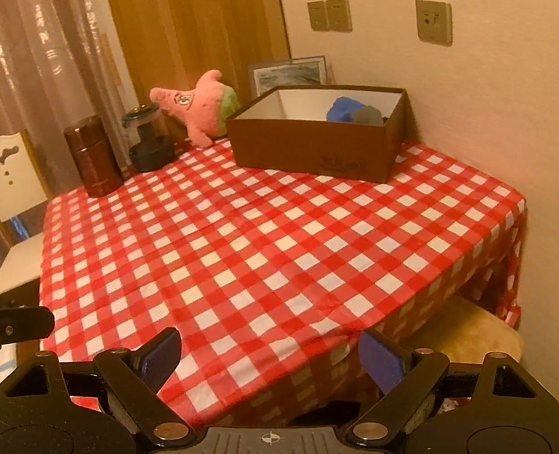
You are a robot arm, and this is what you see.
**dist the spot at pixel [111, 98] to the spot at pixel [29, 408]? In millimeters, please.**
1761 millimeters

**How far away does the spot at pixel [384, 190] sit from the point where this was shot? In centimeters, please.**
58.9 centimeters

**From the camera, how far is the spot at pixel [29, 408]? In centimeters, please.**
4.9 centimeters

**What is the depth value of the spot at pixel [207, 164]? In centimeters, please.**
79.7 centimeters

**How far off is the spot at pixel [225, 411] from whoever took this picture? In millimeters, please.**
319 millimeters

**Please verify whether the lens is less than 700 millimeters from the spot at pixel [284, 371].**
yes

